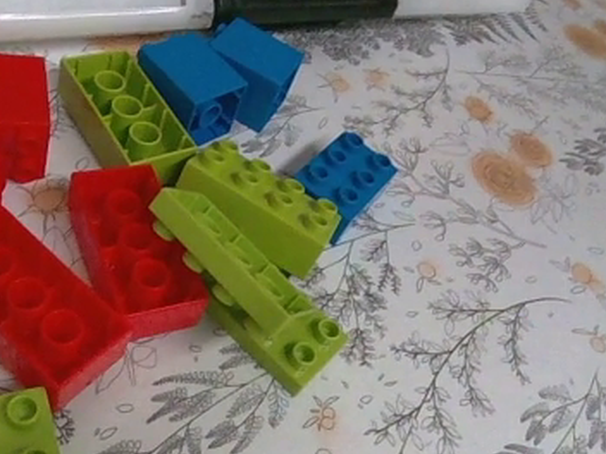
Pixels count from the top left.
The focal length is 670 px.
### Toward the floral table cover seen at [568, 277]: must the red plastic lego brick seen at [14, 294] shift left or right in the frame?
right

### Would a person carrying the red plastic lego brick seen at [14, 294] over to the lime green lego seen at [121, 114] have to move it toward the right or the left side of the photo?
right

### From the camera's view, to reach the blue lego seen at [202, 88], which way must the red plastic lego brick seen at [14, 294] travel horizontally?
right

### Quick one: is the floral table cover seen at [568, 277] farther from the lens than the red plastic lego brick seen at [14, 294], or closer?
farther

